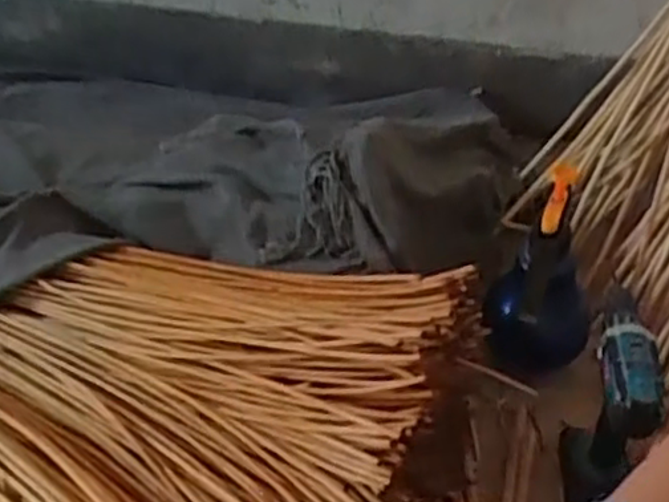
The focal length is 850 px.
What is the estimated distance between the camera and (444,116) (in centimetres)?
138.3

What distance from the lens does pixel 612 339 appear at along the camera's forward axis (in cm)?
86.3

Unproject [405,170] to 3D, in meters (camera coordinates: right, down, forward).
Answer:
(0.094, -0.105, 1.116)

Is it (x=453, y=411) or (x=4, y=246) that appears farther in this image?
(x=4, y=246)

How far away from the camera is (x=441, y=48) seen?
1.368 m

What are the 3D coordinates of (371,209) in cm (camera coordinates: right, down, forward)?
(4.6, -5.1, 105.2)

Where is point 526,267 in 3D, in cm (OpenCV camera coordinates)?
(22.6, 2.0, 99.0)

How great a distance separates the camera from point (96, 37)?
58.85 inches

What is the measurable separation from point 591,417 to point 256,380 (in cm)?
40.6

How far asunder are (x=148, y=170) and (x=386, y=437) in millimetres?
519

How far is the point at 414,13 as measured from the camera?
4.363 feet

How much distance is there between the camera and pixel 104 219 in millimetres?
1099

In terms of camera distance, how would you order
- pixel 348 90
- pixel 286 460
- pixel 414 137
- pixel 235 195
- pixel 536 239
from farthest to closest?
pixel 348 90
pixel 414 137
pixel 235 195
pixel 536 239
pixel 286 460

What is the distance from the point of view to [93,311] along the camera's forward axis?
39.57 inches

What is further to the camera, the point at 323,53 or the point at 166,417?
the point at 323,53

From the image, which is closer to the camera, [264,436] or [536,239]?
[264,436]

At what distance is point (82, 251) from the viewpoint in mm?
1036

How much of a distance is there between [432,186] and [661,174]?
0.310 metres

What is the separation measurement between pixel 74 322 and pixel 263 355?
24.9 cm

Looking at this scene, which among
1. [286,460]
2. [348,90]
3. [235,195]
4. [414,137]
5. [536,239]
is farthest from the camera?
[348,90]

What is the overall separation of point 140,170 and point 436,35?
1.728 ft

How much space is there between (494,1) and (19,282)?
30.33 inches

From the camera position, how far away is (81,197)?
3.650 feet
